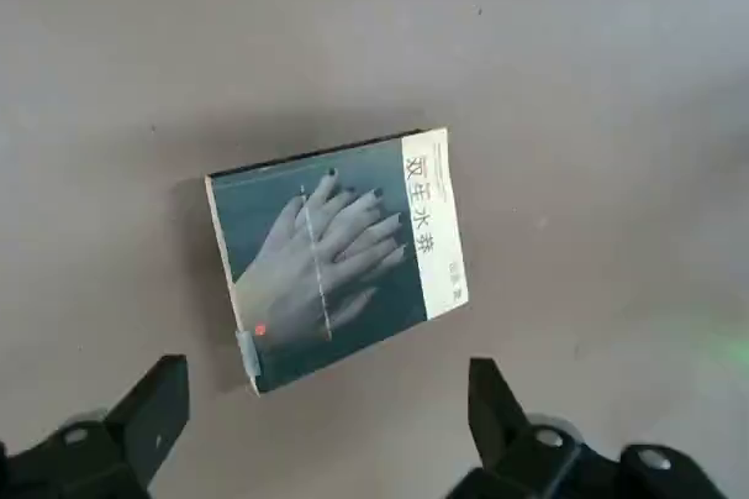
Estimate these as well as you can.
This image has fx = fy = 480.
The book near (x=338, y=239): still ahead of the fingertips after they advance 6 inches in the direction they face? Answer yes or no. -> Yes.
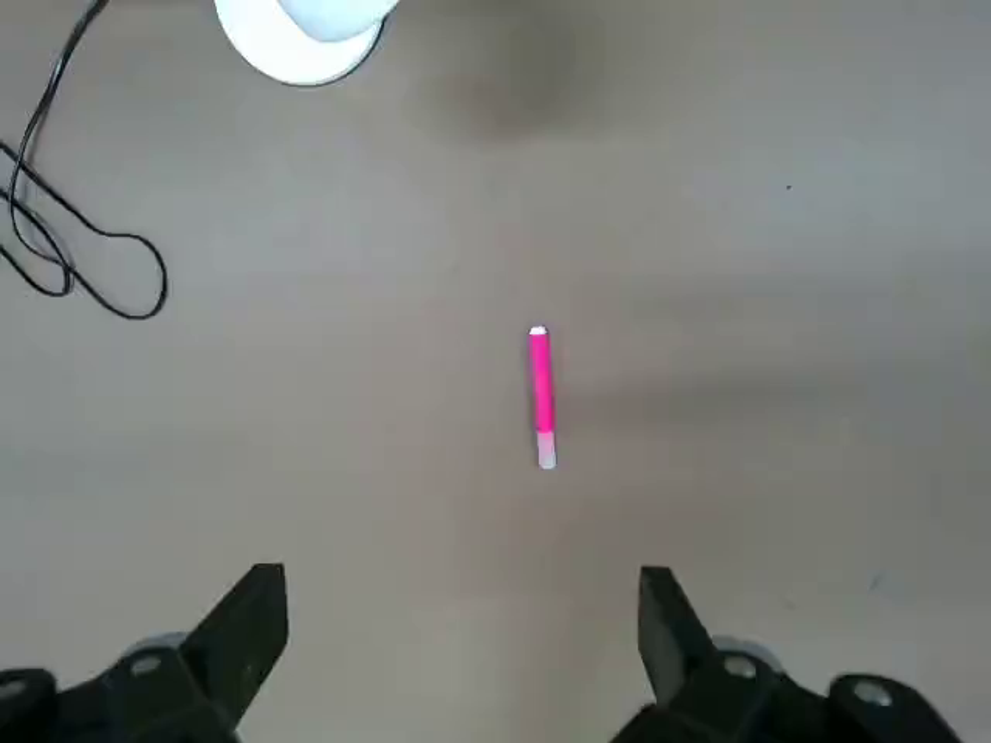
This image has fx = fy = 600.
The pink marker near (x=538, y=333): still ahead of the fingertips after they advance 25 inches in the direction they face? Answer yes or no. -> No.
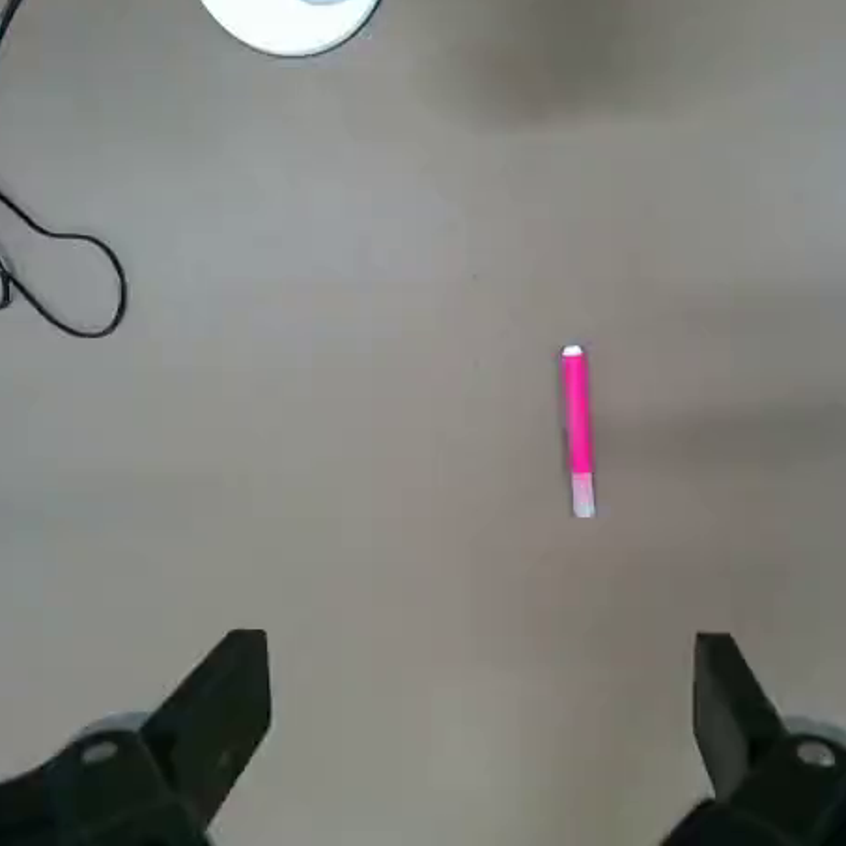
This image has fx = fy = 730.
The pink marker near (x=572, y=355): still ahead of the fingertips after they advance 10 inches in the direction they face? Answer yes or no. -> Yes.
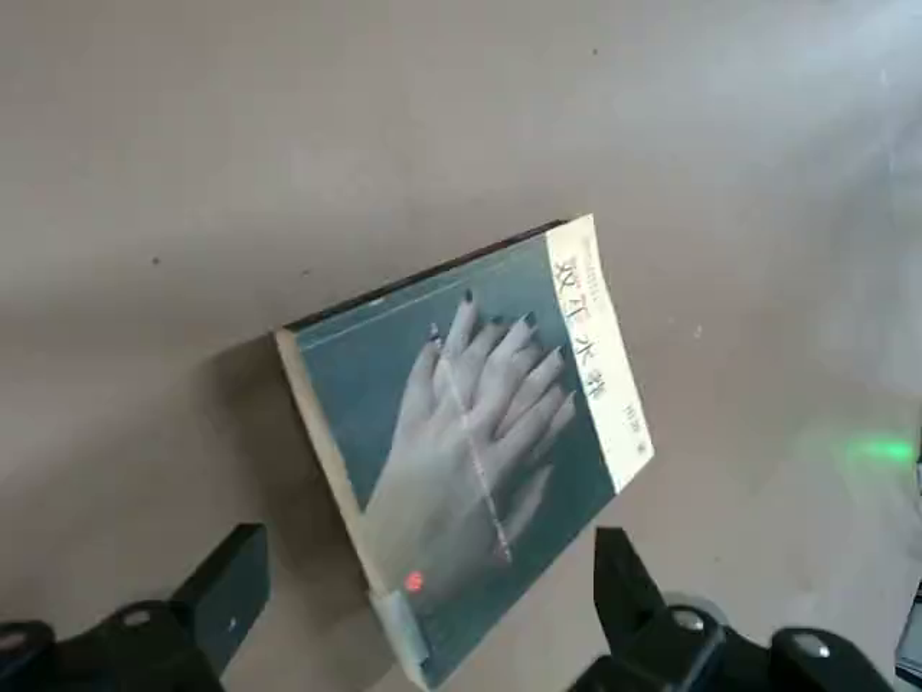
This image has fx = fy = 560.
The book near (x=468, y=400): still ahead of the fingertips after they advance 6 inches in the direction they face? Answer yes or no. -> No.
